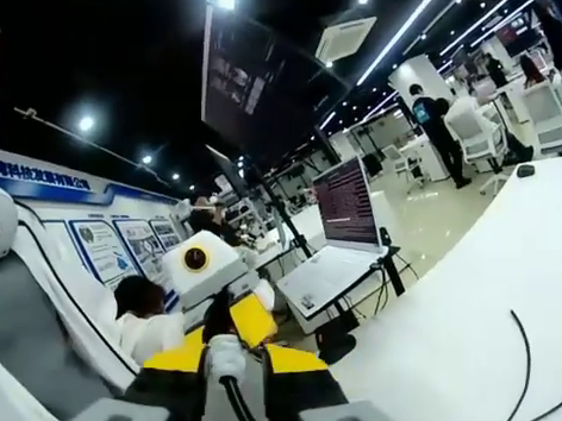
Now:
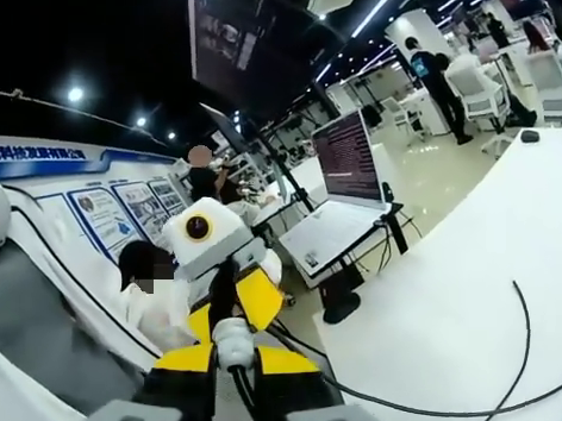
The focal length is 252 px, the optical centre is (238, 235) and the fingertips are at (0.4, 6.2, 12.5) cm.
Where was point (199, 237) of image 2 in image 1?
[196, 267]
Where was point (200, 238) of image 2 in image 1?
[197, 269]
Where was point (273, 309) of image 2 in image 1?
[266, 332]
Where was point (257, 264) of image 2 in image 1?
[251, 291]
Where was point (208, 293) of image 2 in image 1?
[203, 318]
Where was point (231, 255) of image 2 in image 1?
[227, 285]
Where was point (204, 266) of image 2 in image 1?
[199, 297]
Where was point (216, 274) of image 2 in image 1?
[211, 303]
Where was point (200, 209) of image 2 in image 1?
[199, 242]
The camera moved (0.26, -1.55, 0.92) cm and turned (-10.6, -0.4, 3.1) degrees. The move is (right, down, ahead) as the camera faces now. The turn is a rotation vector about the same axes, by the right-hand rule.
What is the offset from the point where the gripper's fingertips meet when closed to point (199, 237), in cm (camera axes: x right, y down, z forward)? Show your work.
Same point in image 1: (196, 267)
Lens distortion: too large to triangulate
Estimated depth ≈ 24.2 cm
Right of the camera = (x - centre x) · depth / focal length = (199 - 238) · 24.2 / 252 = -3.7 cm
Down from the camera = (y - centre y) · depth / focal length = (237 - 235) · 24.2 / 252 = 0.2 cm
Offset = (right, down, depth) - fingertips = (-3.7, 0.2, 24.2) - (0.4, 6.2, 12.5) = (-4.1, -6.0, 11.7) cm
Between the fingers? no
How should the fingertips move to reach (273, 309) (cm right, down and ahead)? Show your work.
Same point in image 1: (266, 332)
Lens distortion: small
Corrected for the turn = (266, 332) rotated by (10.6, 0.4, -3.1) degrees = (270, 280)
Shift in y = 280 - 309 = -29 px
Pixels from centre = 280 - 235 = 45 px
Depth = (focal length · move down - pixels from centre · move ahead) / shift = (252 · (-1.55) - 45 · 0.92) / (-29) = (-390.6 - 41.4) / (-29) = -432 / (-29) = 14.9 cm
Right of the camera ≈ 2.1 cm
Down from the camera ≈ 4.6 cm
Offset = (right, down, depth) - fingertips = (2.1, 4.6, 14.9) - (0.4, 6.2, 12.5) = (1.7, -1.6, 2.4) cm
Between the fingers? no
